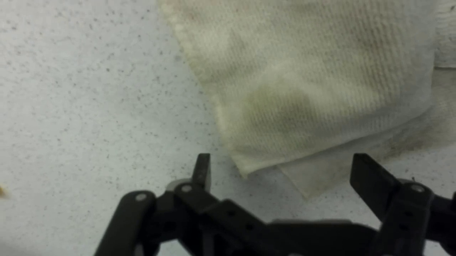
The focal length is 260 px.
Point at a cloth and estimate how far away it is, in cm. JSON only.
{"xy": [302, 89], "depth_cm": 13.3}
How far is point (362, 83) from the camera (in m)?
0.120
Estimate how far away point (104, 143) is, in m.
0.190
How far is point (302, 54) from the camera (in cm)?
13.0
